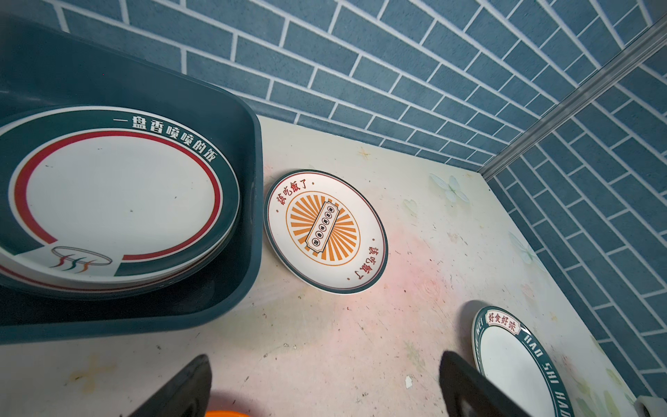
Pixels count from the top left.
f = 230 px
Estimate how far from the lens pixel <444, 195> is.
53.9 centimeters
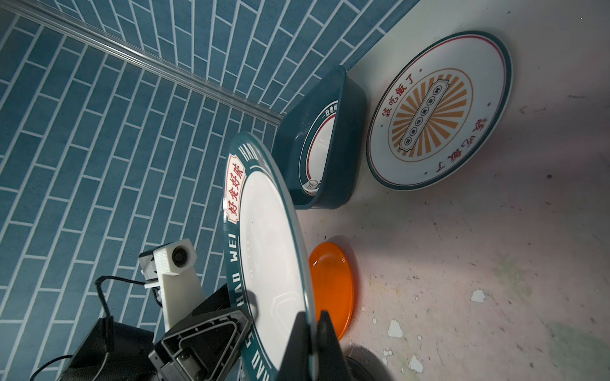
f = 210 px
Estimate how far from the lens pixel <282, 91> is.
65.9 centimeters
